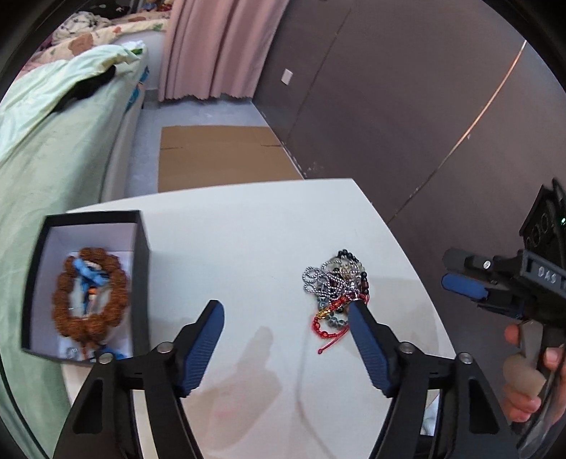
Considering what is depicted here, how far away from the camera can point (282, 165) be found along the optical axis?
3.660ft

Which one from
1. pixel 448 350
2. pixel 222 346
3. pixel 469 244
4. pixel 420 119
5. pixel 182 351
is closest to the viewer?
pixel 182 351

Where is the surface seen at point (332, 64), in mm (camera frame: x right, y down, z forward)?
(218, -759, 784)

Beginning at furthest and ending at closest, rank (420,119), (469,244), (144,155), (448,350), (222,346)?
(144,155), (420,119), (469,244), (448,350), (222,346)

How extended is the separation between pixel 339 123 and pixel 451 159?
495 millimetres

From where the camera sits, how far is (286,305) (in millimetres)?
204

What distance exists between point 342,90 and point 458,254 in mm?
888

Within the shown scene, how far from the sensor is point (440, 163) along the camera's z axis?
49.8cm

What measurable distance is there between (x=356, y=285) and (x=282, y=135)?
1182 millimetres

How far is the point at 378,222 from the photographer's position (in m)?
0.325

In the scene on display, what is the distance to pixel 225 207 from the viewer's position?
25.3 cm

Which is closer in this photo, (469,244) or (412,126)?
(469,244)

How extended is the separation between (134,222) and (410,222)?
70.5 centimetres

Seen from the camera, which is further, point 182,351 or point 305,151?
point 305,151

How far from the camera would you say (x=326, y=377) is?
168 mm

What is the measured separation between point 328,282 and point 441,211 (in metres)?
0.518

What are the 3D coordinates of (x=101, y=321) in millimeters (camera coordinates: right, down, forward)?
(-132, 63, 108)

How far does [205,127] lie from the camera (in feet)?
3.752

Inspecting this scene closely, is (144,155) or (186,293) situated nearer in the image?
(186,293)

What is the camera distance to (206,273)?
7.75 inches

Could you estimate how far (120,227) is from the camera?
0.488ft

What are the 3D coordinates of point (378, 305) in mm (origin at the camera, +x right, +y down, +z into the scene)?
(115, 90, 235)

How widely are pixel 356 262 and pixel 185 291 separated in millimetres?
191
